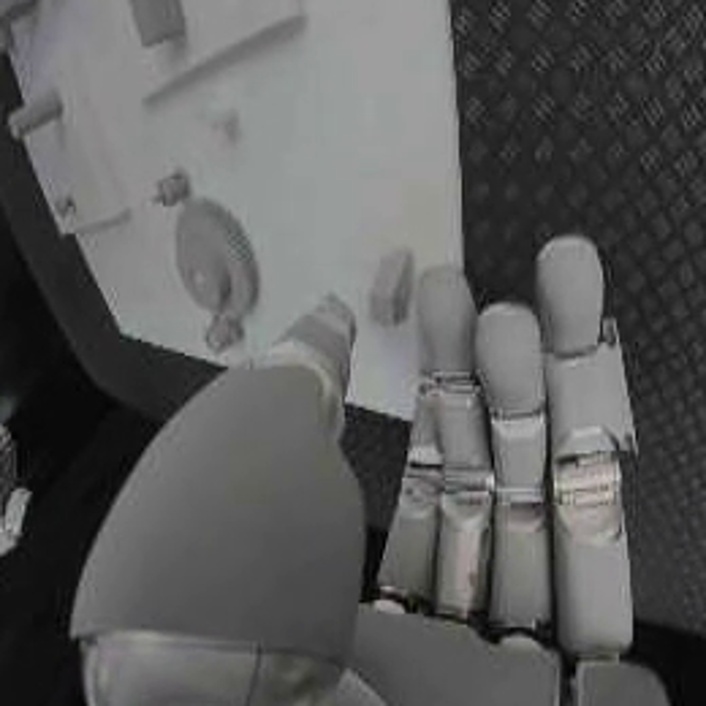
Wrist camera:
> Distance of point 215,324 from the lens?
22.5 centimeters
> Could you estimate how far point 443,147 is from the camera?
12.1 centimeters
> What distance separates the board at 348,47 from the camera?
11.6 centimeters
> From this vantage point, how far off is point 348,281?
17.4 centimeters
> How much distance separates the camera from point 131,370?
42.7 centimeters
